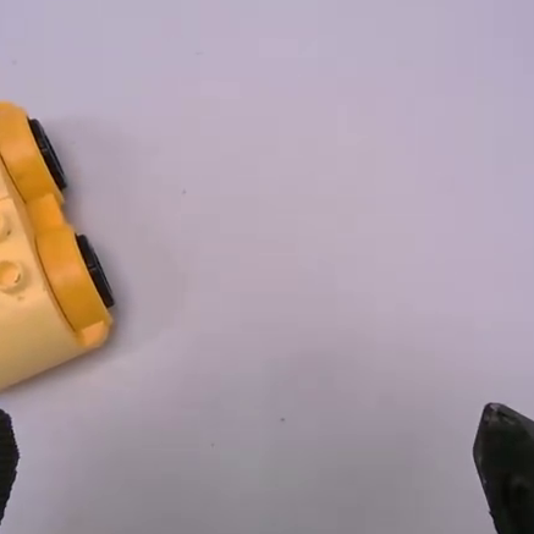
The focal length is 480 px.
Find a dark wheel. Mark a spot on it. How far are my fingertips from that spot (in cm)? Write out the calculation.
Where the fingertips would meet: pixel (244, 434), depth ≈ 9.5 cm
Dark wheel: pixel (88, 253), depth ≈ 15.0 cm
Ahead = object depth − fingertip depth = 15.0 − 9.5 = 5.5 cm
Right of the fingertips ≈ -4.9 cm
Down from the fingertips ≈ -3.6 cm
Straight-line distance = √(ahead² + right² + down²) = √(5.5² + (-4.9)² + (-3.6)²) = 8.2 cm
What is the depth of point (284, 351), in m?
0.18
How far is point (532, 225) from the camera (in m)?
0.20
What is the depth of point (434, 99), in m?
0.22
